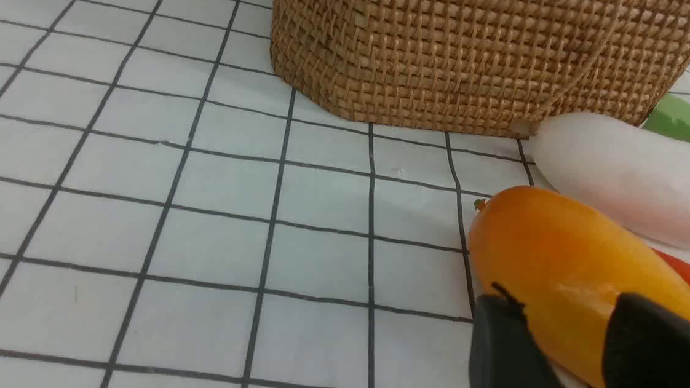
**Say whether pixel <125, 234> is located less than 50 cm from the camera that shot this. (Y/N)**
Y

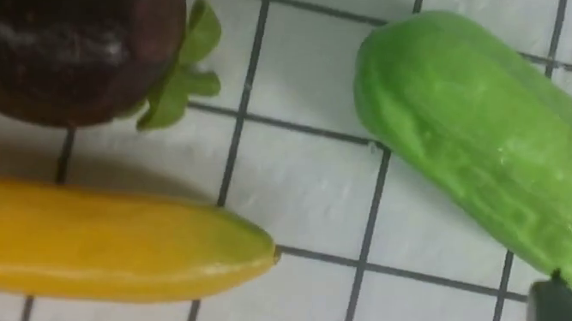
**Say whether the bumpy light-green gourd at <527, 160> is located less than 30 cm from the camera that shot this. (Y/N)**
Y

